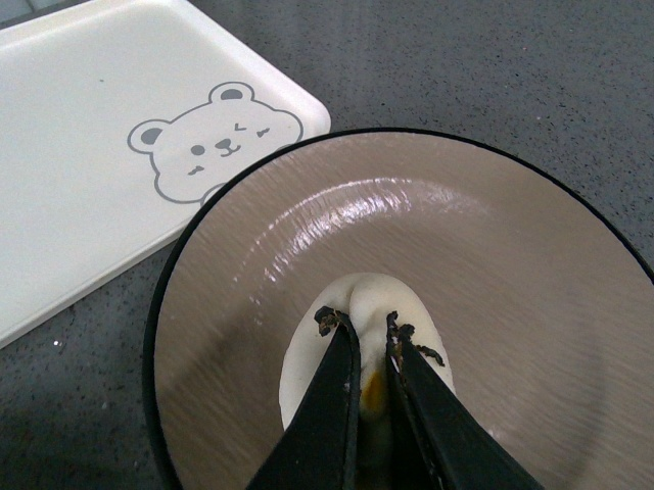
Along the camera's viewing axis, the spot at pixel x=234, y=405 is 15.3 cm out.
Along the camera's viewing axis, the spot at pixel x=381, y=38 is 36.1 cm out.
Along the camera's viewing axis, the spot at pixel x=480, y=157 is 21.6 cm out.
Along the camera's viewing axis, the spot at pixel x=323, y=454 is 6.0 cm out.
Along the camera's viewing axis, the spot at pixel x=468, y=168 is 21.7 cm out.
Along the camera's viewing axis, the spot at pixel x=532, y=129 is 29.6 cm out.
